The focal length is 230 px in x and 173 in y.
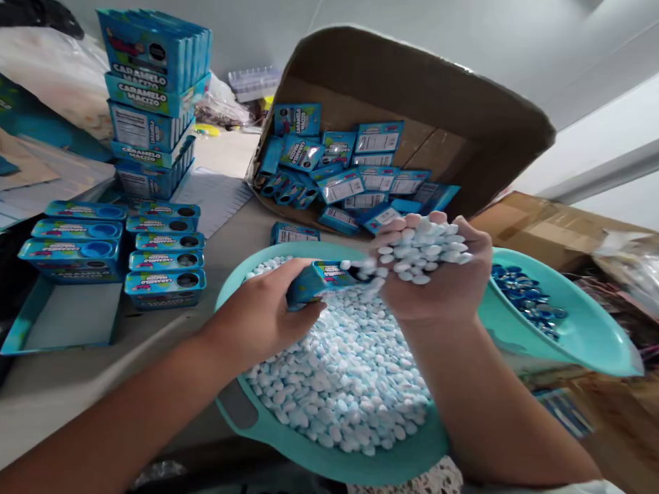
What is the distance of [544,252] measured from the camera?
1.382 m

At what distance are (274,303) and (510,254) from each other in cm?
68.1

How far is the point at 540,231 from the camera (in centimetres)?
137.2

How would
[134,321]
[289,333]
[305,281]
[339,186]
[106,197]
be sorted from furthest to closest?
1. [339,186]
2. [106,197]
3. [134,321]
4. [305,281]
5. [289,333]

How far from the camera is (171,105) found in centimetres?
24.1

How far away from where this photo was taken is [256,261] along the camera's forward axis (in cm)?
27.6

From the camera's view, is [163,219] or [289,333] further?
[163,219]

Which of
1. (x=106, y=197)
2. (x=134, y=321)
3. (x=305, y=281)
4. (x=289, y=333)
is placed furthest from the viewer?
(x=106, y=197)

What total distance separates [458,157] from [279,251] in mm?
567

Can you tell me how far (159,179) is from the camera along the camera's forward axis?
0.305 meters

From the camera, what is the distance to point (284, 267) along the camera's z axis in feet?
0.670

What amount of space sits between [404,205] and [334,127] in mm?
291

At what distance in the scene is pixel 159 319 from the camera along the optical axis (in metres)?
0.255

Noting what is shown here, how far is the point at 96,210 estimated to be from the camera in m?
0.213

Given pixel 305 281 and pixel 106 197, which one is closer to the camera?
pixel 305 281

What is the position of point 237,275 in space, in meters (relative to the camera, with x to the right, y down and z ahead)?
(-0.106, 0.045, 0.246)

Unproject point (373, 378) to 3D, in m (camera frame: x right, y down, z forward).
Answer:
(0.045, 0.197, 0.282)

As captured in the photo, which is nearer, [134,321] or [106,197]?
[134,321]

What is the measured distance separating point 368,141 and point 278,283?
0.527m

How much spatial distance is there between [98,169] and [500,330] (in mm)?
787

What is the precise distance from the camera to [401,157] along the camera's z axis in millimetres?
644

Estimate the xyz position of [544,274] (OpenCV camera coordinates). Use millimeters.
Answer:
(472, 83, 690)

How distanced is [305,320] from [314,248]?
156 millimetres
